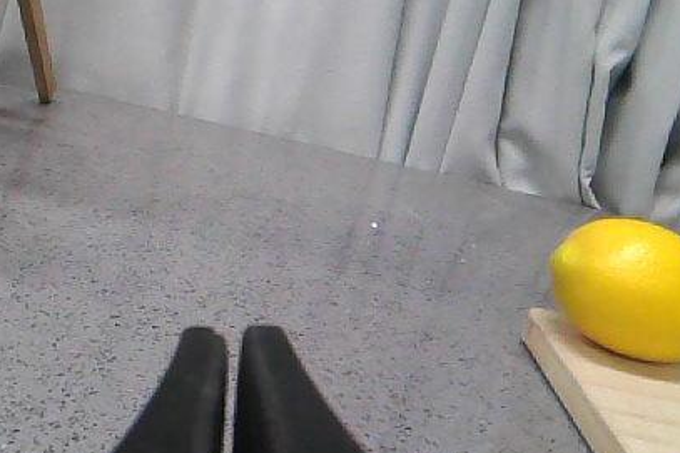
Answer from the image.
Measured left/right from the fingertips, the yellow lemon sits 18.6 cm to the right.
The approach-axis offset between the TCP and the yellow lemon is 22.8 cm.
